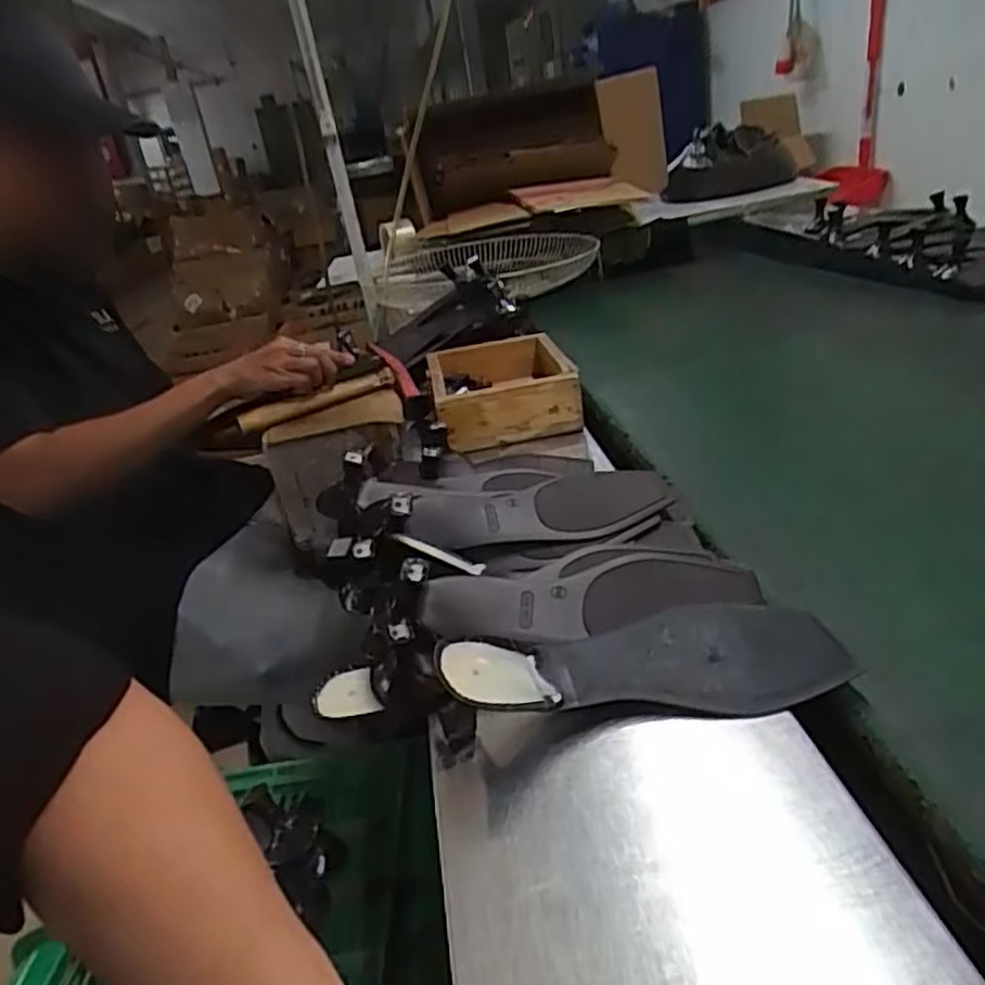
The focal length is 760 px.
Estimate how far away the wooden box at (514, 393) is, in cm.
86.7
